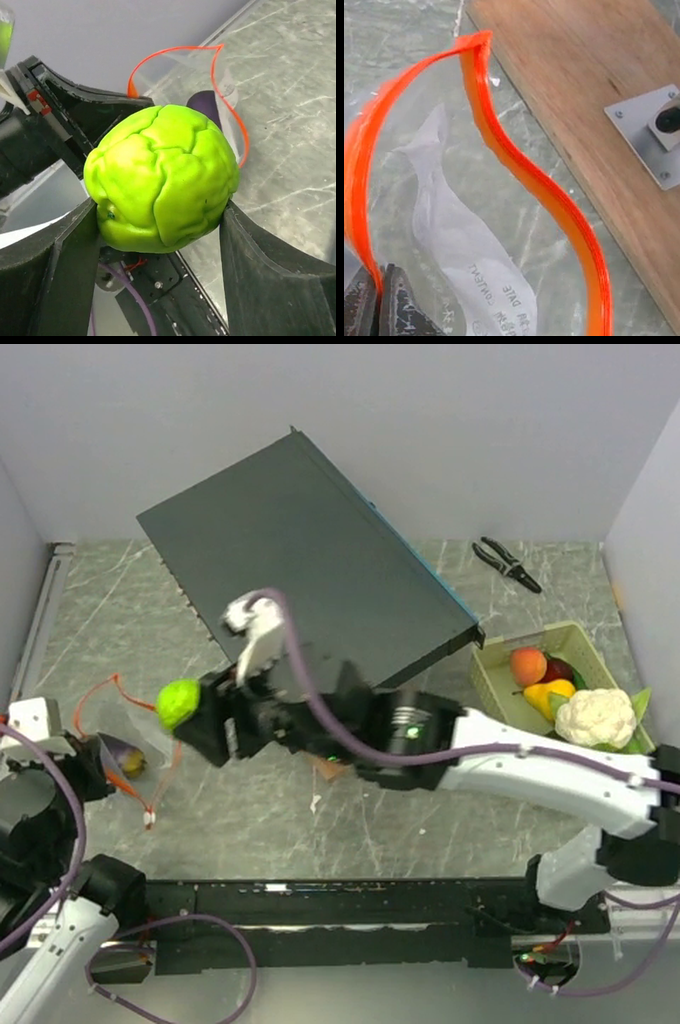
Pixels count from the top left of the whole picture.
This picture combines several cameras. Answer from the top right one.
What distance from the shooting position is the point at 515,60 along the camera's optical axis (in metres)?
0.533

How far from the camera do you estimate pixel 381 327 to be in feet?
0.306

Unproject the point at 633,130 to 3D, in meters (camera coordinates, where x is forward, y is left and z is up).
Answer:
(0.531, -0.114, 0.035)

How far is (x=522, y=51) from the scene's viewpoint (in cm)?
54.2

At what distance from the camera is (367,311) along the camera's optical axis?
9.8 cm

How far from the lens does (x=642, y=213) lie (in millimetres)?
486

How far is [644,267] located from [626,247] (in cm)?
2.2

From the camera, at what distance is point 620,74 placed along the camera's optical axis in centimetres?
57.2

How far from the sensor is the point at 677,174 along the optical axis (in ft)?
1.708

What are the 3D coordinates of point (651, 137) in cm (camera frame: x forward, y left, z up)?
(53.4, -13.1, 2.8)

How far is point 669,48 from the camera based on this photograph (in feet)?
2.037

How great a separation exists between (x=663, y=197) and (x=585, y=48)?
181 mm

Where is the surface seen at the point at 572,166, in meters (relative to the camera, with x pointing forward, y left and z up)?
(0.493, -0.054, 0.000)

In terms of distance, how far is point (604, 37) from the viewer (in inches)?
23.44

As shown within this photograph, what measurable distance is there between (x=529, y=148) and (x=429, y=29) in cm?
16.5

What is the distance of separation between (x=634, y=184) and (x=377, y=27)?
11.61 inches
